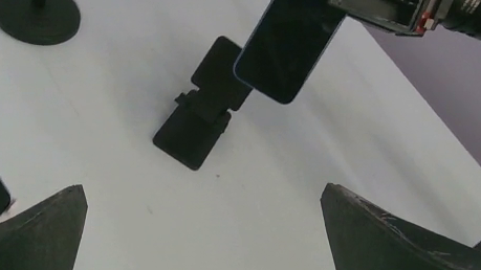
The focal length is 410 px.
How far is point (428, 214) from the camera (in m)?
0.637
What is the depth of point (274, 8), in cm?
38.7
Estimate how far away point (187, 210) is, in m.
0.483
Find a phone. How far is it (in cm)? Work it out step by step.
Pixel: (290, 24)
Opposite edges: (268, 6), (329, 41)
Apparent size = √((329 − 268)² + (41 − 6)²) = 70 px
Physical size ≈ 6.9 cm
Depth = focal length × physical size ÷ apparent size = 410 × 6.9 ÷ 70 = 40.4 cm
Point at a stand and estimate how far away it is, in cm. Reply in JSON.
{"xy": [197, 109], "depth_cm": 49.2}
